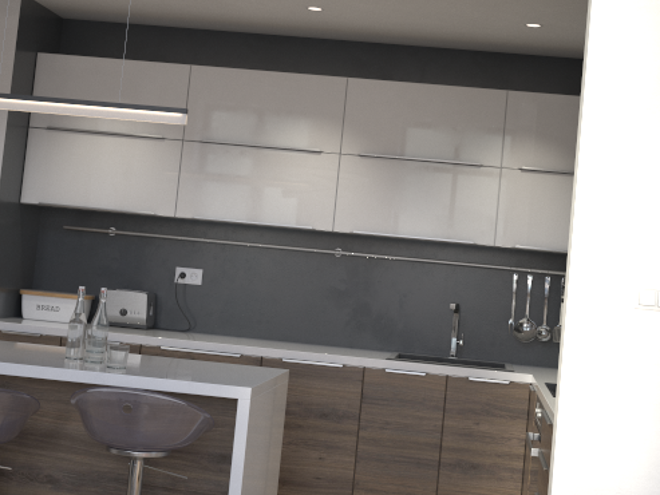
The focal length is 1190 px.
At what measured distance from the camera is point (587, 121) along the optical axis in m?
3.87

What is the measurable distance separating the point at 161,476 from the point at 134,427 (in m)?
0.48

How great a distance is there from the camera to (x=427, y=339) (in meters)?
6.30

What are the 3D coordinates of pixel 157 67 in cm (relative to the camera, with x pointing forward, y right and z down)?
(620, -90, -94)

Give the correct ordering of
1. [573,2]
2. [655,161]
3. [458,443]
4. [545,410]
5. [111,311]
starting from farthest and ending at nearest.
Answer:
[111,311], [458,443], [573,2], [545,410], [655,161]

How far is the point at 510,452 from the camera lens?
5.65 meters

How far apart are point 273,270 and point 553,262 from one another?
4.90ft

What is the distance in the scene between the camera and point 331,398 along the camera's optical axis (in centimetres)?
576

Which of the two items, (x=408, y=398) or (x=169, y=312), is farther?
(x=169, y=312)

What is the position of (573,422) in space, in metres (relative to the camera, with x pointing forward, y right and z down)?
(3.85, 0.79, 0.57)

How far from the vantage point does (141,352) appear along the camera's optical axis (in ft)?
19.3

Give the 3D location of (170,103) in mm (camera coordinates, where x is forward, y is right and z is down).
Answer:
(6181, -825, -748)

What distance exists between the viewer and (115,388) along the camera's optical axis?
149 inches

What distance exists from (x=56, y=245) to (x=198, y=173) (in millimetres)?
983

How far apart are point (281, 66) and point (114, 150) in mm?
1008

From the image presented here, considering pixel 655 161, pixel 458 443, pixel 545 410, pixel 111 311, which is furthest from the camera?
pixel 111 311

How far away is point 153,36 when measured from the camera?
21.4 feet

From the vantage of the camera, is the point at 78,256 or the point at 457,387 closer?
the point at 457,387

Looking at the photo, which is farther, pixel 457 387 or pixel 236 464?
pixel 457 387

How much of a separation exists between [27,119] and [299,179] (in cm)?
146

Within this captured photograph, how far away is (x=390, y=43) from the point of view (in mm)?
6362

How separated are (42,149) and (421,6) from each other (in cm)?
219

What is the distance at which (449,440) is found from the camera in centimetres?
568
